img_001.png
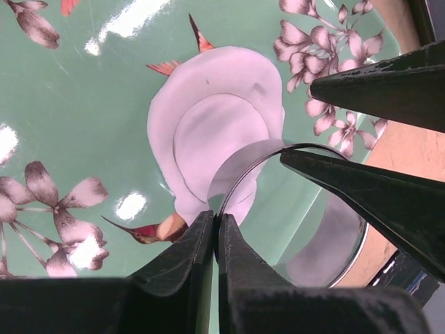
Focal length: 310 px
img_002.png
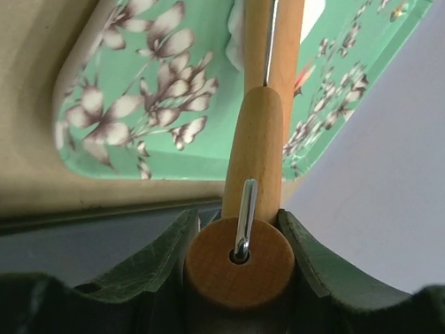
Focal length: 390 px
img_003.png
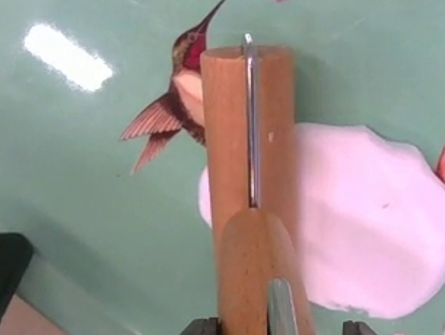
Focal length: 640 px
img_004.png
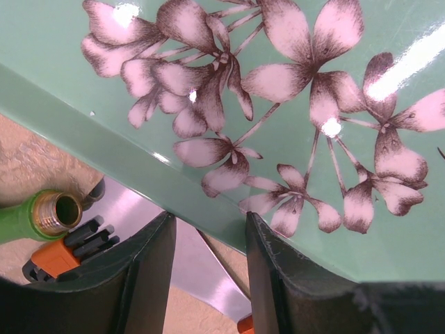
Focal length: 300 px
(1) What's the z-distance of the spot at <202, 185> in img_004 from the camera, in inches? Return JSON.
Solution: {"value_in": 5.9}
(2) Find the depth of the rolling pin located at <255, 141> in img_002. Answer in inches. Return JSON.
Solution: {"value_in": 6.8}
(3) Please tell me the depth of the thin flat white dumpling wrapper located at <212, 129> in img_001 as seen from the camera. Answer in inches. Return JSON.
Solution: {"value_in": 8.0}
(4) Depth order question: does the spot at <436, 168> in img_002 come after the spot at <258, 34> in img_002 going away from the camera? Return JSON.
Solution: {"value": true}
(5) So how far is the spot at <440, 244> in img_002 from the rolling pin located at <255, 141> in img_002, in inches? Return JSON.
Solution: {"value_in": 21.3}
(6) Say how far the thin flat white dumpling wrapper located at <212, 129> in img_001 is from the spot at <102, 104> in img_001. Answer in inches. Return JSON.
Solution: {"value_in": 2.6}
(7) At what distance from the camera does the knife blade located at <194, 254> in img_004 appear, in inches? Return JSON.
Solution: {"value_in": 7.2}
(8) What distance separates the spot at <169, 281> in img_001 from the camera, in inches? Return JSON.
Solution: {"value_in": 2.8}
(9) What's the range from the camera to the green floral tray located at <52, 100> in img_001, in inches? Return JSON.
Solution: {"value_in": 6.5}
